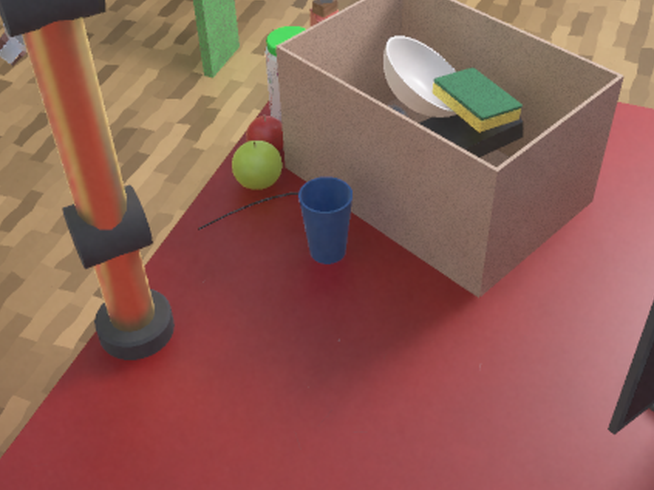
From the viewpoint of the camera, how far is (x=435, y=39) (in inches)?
52.33

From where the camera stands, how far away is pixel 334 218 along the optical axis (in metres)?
1.131

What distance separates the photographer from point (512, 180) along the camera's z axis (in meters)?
1.038

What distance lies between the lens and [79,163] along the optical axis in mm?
881

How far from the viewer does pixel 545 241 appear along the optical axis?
4.010 feet

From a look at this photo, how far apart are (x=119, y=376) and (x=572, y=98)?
2.313 ft

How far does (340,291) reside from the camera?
1.169m

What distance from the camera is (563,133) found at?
3.530 feet

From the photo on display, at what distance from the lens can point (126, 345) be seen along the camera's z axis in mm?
1073

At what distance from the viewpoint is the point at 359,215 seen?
4.149ft

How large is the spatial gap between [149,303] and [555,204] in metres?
0.553

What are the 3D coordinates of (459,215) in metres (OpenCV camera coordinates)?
(0.166, -0.037, 1.091)

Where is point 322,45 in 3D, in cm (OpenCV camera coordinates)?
(-0.7, -28.9, 125.4)

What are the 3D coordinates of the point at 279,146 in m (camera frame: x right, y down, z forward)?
(-0.074, -0.153, 1.344)

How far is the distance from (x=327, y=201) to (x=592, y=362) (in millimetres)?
400
